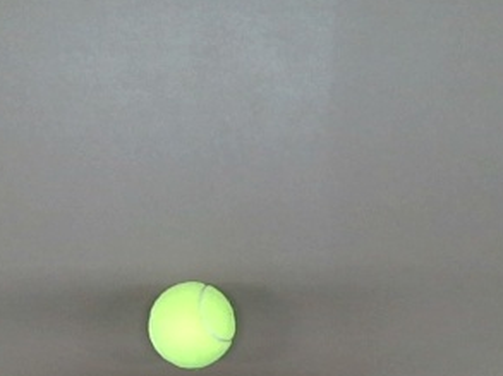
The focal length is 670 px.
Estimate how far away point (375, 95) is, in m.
0.501
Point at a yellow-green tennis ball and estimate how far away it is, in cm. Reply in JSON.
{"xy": [193, 323], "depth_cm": 47.5}
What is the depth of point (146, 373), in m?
0.550
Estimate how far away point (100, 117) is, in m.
0.509
